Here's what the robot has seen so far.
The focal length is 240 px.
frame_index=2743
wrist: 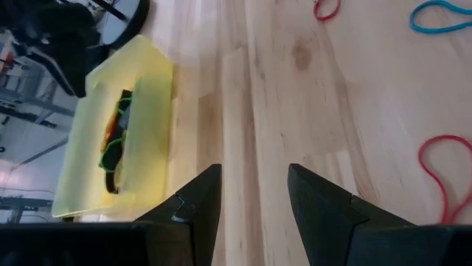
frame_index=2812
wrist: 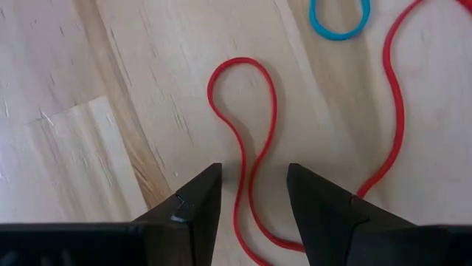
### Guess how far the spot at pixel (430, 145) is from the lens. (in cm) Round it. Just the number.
11

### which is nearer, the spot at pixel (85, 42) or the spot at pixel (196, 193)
spot at pixel (196, 193)

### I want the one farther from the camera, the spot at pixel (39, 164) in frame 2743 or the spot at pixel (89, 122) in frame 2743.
spot at pixel (39, 164) in frame 2743

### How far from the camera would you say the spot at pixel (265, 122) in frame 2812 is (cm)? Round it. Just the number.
11

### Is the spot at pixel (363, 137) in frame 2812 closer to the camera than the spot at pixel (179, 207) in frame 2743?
no

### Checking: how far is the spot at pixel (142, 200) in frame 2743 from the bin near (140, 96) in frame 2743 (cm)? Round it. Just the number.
14

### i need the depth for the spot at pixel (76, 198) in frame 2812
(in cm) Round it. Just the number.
11

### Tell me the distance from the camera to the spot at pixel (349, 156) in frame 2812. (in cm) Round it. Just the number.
11

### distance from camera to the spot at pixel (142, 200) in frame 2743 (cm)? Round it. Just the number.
29

